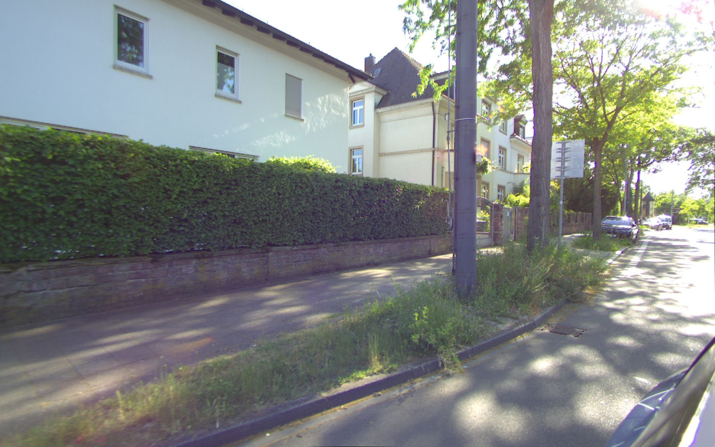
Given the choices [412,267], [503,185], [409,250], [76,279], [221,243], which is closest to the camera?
[76,279]

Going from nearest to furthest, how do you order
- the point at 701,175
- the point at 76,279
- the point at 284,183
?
the point at 76,279 < the point at 284,183 < the point at 701,175

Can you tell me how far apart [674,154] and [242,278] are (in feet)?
174

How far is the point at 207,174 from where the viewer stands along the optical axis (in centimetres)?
576

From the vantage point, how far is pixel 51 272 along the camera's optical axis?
14.3 ft

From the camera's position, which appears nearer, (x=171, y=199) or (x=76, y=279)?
(x=76, y=279)

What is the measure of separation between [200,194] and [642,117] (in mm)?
24680

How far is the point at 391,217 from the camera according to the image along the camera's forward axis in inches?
378

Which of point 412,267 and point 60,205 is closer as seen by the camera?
point 60,205

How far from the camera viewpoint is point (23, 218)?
4.17 meters

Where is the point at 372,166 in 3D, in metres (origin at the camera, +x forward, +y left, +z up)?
(24.56, -1.33, 3.36)

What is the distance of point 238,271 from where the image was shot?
20.6ft

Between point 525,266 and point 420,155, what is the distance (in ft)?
55.4

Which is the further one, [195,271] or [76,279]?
[195,271]

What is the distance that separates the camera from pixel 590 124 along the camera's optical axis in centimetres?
1710

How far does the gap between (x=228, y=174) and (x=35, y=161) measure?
2.41 meters

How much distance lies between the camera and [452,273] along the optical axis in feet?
20.8

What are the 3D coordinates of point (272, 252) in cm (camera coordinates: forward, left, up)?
(683, 148, -59)

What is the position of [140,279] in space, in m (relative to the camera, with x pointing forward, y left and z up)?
(5.13, 2.95, -0.80)

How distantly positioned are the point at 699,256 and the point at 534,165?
10.8 meters

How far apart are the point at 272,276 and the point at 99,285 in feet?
8.99

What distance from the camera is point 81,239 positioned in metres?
4.70

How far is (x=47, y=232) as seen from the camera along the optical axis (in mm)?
4500
